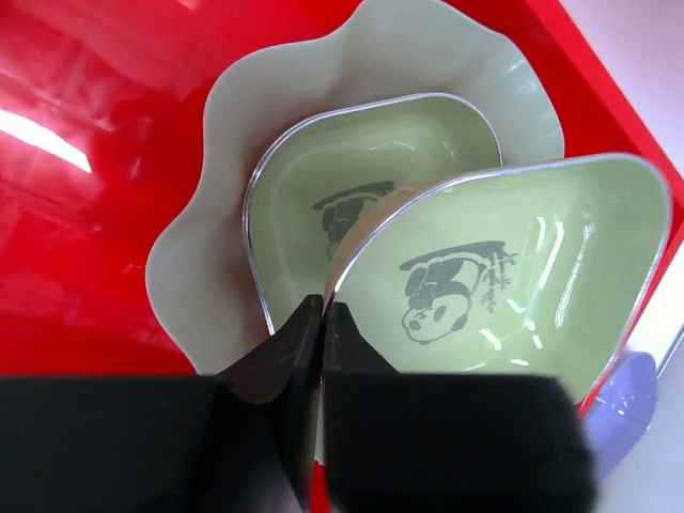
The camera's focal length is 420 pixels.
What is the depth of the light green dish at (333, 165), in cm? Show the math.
Physical size ≈ 12.7 cm
Edge pixels: (250, 253), (459, 99)
Size in the image = √((459 − 250)² + (253 − 99)²) = 260 px
Distance = focal length × physical size ÷ size in the image = 420 × 12.7 ÷ 260 = 20.5 cm
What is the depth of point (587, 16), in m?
0.282
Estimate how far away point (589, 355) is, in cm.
19.5
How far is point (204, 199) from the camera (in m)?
0.153
